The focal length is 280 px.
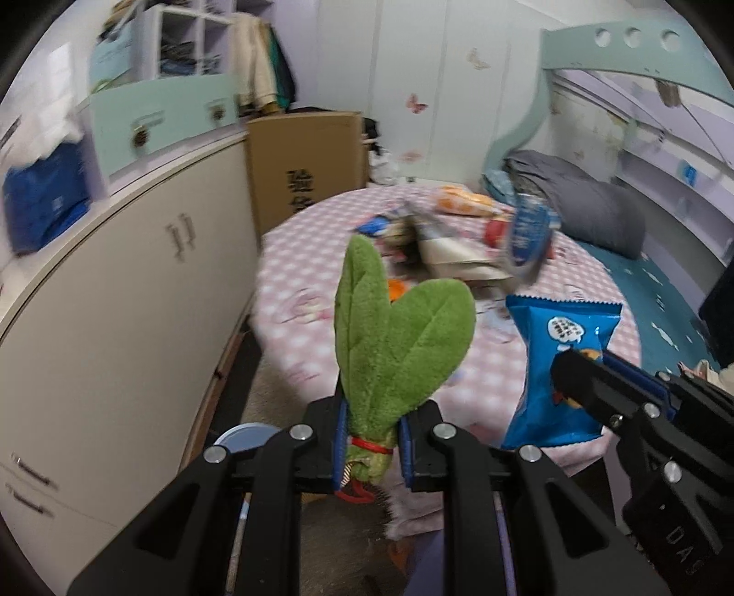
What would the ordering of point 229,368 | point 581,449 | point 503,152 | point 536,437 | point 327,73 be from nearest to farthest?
point 536,437, point 581,449, point 229,368, point 327,73, point 503,152

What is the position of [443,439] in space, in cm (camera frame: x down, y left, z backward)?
(3.7, -2.1, -7.2)

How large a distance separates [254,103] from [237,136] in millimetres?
245

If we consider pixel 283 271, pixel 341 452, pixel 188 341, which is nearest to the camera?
pixel 341 452

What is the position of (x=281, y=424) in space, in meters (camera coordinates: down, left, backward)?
(0.398, 0.296, -0.875)

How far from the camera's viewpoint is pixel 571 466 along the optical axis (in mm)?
169

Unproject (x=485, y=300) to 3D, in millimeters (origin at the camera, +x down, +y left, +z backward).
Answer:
(-9, -132, -301)

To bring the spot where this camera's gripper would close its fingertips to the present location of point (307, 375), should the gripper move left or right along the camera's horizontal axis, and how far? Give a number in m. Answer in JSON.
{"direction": "left", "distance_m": 0.049}

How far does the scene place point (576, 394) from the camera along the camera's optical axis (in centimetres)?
8.5

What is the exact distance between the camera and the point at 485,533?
4.0cm

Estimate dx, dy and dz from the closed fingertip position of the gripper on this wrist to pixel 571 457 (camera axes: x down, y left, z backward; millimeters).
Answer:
(90, -170, -36)

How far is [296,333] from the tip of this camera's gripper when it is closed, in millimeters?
138

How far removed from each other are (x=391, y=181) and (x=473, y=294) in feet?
4.45

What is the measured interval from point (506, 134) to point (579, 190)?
640 millimetres

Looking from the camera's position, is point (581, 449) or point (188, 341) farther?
point (188, 341)

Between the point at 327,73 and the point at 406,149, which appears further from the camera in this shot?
the point at 406,149

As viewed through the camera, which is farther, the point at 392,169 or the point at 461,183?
the point at 461,183

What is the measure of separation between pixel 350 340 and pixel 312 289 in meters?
0.22

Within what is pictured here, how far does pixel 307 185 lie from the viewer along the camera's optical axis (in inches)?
41.35

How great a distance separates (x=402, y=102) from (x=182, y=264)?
1.46 meters

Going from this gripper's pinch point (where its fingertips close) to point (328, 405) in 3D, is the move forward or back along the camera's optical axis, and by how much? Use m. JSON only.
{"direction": "back", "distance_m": 0.039}

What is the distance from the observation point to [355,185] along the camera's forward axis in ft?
3.49

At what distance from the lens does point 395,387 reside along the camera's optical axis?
8.7 cm

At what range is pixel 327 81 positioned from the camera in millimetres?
1245

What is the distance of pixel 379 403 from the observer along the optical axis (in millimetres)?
87

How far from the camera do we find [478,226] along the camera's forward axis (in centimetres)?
44.8

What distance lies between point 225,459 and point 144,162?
0.88 metres
